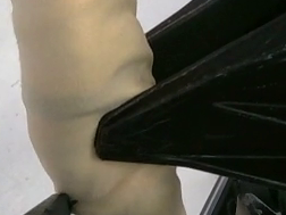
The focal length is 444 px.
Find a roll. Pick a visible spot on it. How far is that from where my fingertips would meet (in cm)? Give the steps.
Where the fingertips would meet: at (154, 198), depth ≈ 14.8 cm
Roll: at (81, 54), depth ≈ 11.5 cm
Ahead = object depth - fingertip depth = 11.5 - 14.8 = -3.3 cm
Right of the fingertips ≈ -1.7 cm
Down from the fingertips ≈ -4.3 cm
Total distance = √(ahead² + right² + down²) = √((-3.3)² + (-1.7)² + (-4.3)²) = 5.7 cm
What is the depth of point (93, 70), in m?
0.118
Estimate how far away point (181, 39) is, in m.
0.146
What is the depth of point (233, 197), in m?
0.611
